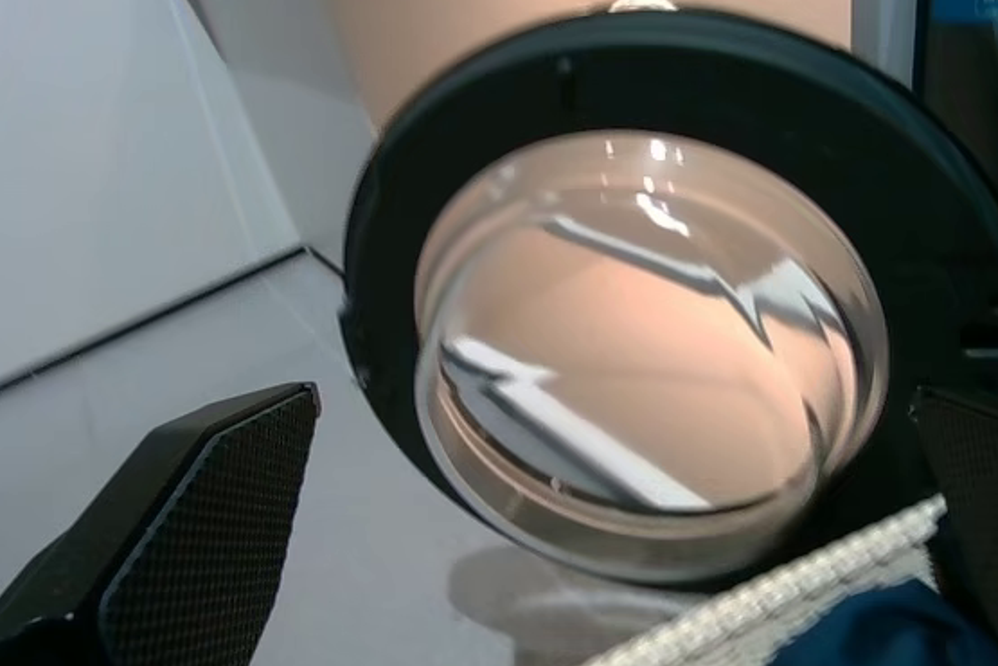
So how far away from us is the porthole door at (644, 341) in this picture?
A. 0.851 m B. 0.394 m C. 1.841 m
B. 0.394 m
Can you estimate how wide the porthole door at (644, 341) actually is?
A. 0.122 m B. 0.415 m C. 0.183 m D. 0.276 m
B. 0.415 m
